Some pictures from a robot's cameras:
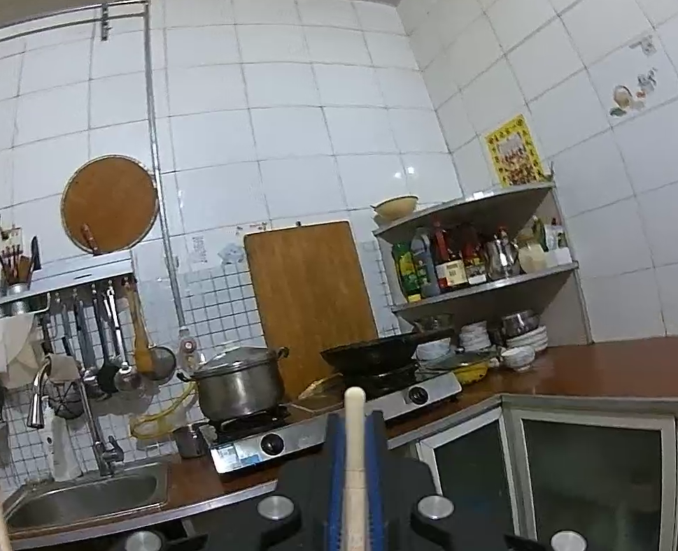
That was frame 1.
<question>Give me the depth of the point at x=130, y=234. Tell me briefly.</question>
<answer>4.5 feet or so.</answer>
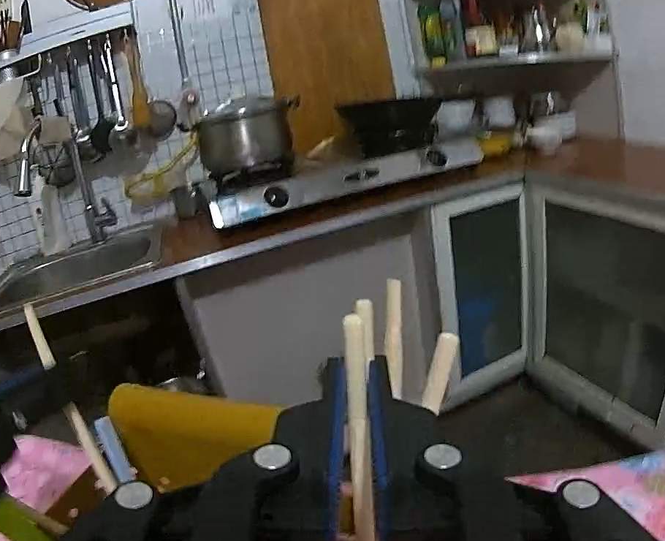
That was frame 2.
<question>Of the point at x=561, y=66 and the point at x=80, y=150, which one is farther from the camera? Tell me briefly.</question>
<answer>The point at x=561, y=66 lies farther out.</answer>
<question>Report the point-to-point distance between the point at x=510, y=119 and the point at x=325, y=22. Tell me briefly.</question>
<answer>Somewhere around 2.5 feet.</answer>
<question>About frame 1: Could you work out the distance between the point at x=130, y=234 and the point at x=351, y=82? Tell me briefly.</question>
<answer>Somewhere around 4.0 feet.</answer>
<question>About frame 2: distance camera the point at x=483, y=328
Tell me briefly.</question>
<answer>About 4.1 feet from the camera.</answer>
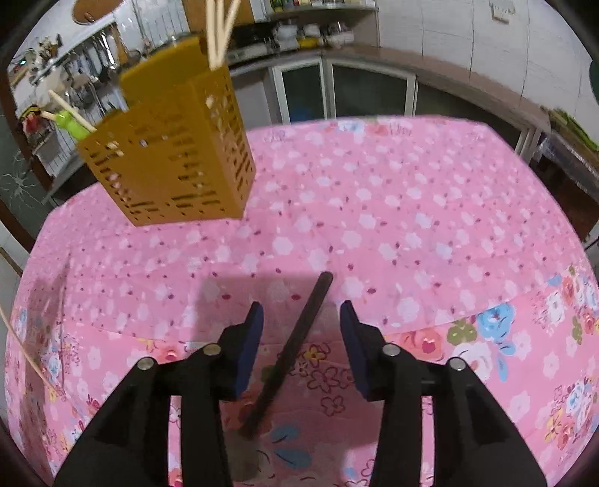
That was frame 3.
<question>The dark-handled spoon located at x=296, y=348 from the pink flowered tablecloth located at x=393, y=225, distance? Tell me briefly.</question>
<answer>Just about 0.4 feet.</answer>
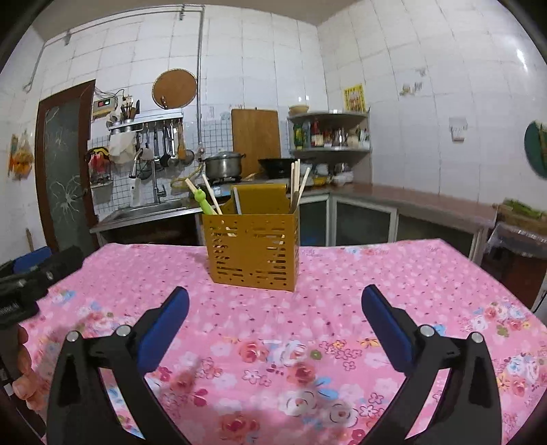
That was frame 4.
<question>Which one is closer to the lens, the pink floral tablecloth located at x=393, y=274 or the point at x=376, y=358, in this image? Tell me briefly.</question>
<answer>Looks like the point at x=376, y=358.</answer>
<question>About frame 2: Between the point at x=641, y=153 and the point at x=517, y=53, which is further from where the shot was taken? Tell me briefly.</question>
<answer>Looks like the point at x=517, y=53.</answer>
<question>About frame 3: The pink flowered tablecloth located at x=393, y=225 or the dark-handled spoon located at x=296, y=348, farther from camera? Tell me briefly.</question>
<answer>That's the pink flowered tablecloth.</answer>
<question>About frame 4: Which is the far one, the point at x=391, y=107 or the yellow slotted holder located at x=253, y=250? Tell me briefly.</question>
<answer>Probably the point at x=391, y=107.</answer>
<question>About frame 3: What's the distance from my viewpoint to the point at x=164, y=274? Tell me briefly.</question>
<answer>That's 0.6 feet.</answer>
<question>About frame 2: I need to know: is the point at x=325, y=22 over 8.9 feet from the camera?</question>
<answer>No</answer>
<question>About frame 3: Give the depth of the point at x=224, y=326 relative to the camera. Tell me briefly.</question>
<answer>The camera is 0.5 feet from the point at x=224, y=326.</answer>
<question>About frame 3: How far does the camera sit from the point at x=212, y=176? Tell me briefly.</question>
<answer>Approximately 0.6 feet.</answer>
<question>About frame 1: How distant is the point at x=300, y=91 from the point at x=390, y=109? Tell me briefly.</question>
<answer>approx 1.5 feet</answer>
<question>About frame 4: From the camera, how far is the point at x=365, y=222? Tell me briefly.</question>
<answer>It's 4.0 feet away.</answer>
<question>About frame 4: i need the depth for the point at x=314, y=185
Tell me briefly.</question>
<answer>The camera is 5.1 feet from the point at x=314, y=185.</answer>
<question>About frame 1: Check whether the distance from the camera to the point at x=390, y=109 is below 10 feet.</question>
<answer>Yes</answer>
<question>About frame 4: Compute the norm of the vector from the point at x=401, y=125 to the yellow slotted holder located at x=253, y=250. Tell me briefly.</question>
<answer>The distance is about 5.4 feet.</answer>
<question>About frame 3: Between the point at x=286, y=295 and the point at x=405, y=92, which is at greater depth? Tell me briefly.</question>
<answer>The point at x=405, y=92 is the farther one.</answer>
